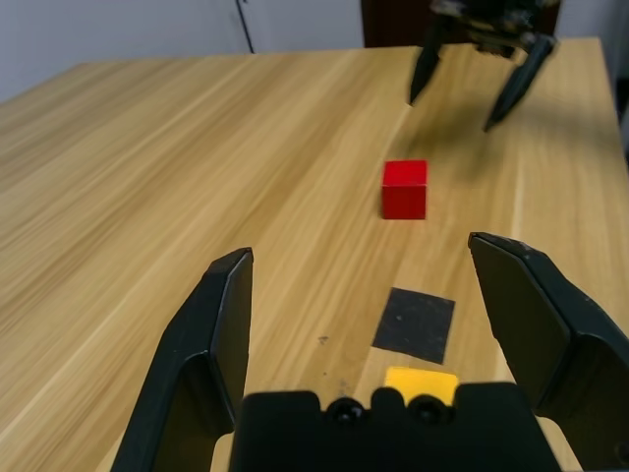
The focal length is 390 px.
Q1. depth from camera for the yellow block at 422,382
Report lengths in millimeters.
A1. approx. 206mm

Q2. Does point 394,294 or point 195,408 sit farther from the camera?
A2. point 394,294

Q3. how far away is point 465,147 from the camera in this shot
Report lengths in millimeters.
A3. approx. 434mm

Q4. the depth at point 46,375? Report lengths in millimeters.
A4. approx. 294mm

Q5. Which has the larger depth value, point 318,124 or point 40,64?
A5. point 40,64

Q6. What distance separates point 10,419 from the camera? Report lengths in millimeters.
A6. approx. 270mm

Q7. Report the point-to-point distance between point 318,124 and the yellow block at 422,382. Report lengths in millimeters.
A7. approx. 392mm

